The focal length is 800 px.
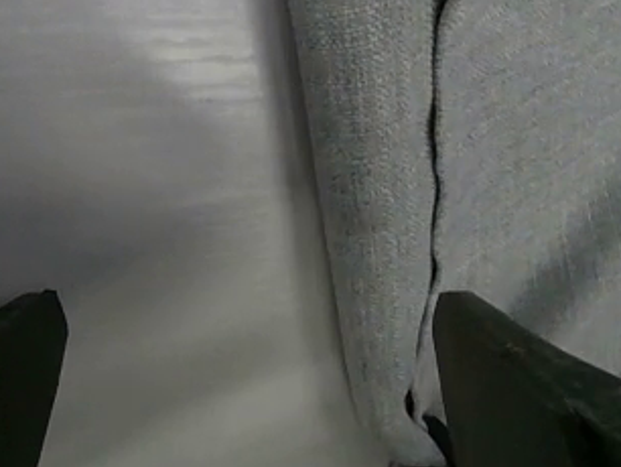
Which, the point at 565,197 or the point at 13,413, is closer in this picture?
the point at 13,413

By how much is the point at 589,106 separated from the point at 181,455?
0.14 meters

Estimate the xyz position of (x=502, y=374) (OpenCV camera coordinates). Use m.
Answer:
(0.025, 0.019, 0.106)

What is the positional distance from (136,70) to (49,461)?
0.287 feet

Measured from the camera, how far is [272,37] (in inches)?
5.92

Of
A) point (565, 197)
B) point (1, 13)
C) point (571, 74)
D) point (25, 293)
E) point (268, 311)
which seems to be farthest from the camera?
point (565, 197)

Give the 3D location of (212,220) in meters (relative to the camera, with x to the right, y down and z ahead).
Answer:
(-0.020, -0.003, 0.163)

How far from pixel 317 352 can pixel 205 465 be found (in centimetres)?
4.0

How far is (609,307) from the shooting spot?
0.938ft

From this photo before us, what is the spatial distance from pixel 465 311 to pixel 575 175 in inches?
4.75

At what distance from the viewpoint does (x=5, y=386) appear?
0.12 m

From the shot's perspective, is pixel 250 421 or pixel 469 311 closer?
pixel 469 311

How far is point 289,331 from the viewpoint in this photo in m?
0.20

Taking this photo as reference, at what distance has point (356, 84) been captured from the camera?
0.547 ft

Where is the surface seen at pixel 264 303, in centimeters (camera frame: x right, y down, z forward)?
(-1.1, 1.6, 18.5)

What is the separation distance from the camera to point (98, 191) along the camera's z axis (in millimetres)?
144

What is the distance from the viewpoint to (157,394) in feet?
0.58

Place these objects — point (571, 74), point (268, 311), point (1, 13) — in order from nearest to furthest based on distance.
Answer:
point (1, 13), point (268, 311), point (571, 74)

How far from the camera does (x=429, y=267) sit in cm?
20.8

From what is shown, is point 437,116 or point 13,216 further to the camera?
point 437,116

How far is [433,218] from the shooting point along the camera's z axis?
202 millimetres

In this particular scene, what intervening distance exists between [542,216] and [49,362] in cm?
15.1

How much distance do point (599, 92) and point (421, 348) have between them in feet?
0.28
